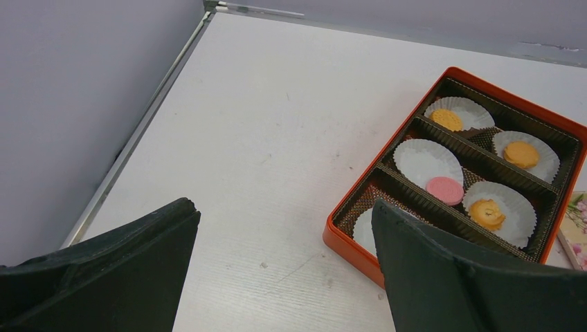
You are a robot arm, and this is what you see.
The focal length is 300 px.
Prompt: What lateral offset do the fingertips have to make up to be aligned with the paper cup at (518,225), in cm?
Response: 28.3 cm right

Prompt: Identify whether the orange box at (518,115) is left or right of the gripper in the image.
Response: right

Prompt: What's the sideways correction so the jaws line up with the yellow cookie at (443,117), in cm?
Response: 22.8 cm right

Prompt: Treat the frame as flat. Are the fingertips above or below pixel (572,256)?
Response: above

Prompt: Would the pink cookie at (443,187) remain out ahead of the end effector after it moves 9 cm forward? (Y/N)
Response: Y

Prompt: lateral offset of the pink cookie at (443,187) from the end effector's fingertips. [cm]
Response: 20.0 cm right

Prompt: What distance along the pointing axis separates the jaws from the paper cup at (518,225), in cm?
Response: 9.9 cm

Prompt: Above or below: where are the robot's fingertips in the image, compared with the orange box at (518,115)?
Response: below

